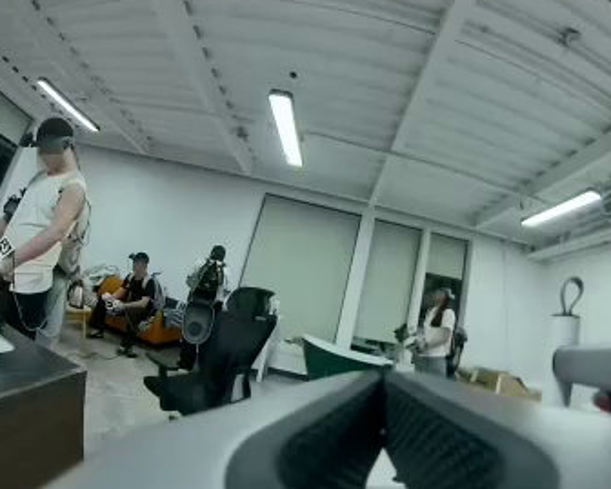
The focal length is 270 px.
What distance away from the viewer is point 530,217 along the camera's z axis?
2.51m

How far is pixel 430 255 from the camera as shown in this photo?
3825mm

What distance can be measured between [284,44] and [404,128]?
115.4 cm

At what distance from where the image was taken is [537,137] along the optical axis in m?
1.73

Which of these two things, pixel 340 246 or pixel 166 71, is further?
pixel 340 246

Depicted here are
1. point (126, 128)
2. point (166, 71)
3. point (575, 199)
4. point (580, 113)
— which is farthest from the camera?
point (126, 128)

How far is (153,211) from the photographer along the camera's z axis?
4.13 m

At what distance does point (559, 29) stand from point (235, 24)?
213.1cm

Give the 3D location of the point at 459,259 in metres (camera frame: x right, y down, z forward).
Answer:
(2.351, 0.242, 3.778)

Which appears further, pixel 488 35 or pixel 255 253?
pixel 255 253

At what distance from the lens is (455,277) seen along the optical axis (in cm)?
372.8

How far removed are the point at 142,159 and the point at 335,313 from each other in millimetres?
3945

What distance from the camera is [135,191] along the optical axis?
4209mm

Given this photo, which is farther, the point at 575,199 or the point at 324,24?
the point at 575,199

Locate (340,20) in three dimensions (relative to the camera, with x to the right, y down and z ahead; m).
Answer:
(0.155, -1.428, 1.450)

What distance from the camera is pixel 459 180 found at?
2.85m

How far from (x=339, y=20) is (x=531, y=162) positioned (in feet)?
7.34

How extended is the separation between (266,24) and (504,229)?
13.102 feet

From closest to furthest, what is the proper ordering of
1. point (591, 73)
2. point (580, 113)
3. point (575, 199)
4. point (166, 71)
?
point (591, 73)
point (580, 113)
point (575, 199)
point (166, 71)

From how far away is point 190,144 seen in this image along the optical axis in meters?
3.88

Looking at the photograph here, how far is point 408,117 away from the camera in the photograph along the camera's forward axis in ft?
6.30

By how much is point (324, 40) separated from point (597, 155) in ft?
7.85

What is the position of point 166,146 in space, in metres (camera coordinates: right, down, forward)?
(-2.216, -1.491, 4.115)
